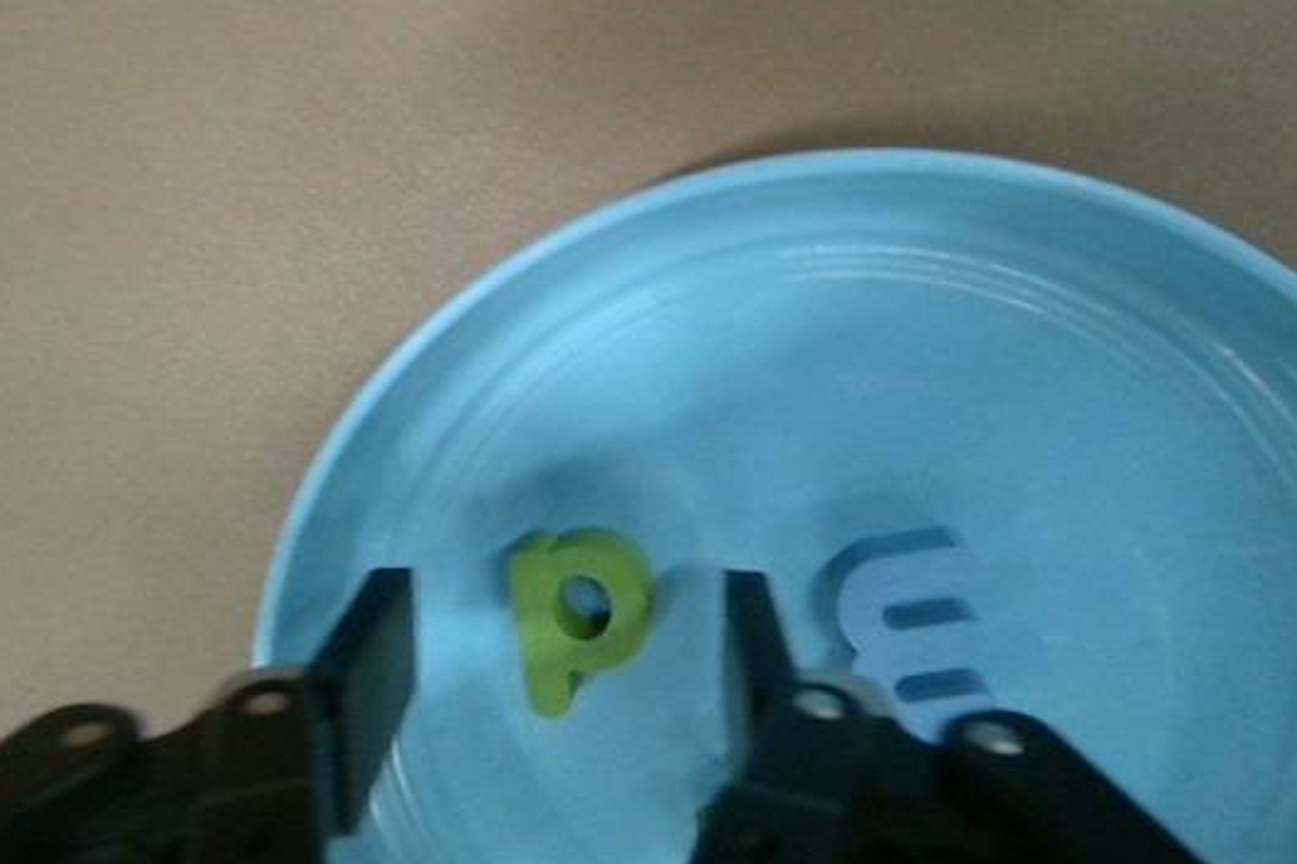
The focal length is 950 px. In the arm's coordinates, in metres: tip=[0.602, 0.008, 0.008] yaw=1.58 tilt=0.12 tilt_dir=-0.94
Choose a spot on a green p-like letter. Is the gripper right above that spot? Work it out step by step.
Green p-like letter: at (573, 615)
Going straight down, the gripper lands at: (566, 647)
Error right in the picture ≈ 0.001 m
Error up in the picture ≈ 0.004 m
Picture right, in the arm's axes = (cos(yaw), sin(yaw)) = (cos(1.58), sin(1.58)) = (-0.009, 1.000)
Picture up, in the arm's axes = (-sin(yaw), cos(yaw)) = (-1.000, -0.009)
Move = error right × picture right + error up × picture up = 0.001 × (-0.009, 1.000) + 0.004 × (-1.000, -0.009) = (-0.004, 0.001) m
New position = tip + move = (0.602, 0.008) + (-0.004, 0.001) = (0.598, 0.009) m
Length of the move = √((-0.004)² + 0.001²) = 0.004 m
Lined up (within 0.02 m)? 0.004 < 0.02, so yes
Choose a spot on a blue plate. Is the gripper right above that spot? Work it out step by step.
Blue plate: at (1205, 434)
Going straight down, the gripper lands at: (566, 647)
Error right in the picture ≈ 0.106 m
Error up in the picture ≈ 0.038 m
Picture right, in the arm's axes = (cos(yaw), sin(yaw)) = (cos(1.58), sin(1.58)) = (-0.009, 1.000)
Picture up, in the arm's axes = (-sin(yaw), cos(yaw)) = (-1.000, -0.009)
Move = error right × picture right + error up × picture up = 0.106 × (-0.009, 1.000) + 0.038 × (-1.000, -0.009) = (-0.039, 0.106) m
New position = tip + move = (0.602, 0.008) + (-0.039, 0.106) = (0.563, 0.114) m
Length of the move = √((-0.039)² + 0.106²) = 0.113 m
Lined up (within 0.02 m)? 0.113 ≥ 0.02, so no
